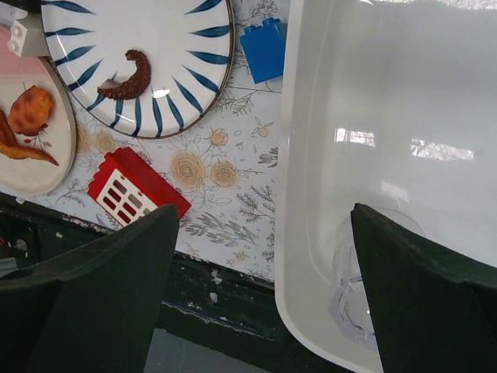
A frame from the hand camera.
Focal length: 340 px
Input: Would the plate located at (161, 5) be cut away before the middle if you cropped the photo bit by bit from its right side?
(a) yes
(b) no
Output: b
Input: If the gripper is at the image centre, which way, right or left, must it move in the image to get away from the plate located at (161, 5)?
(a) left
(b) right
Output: b
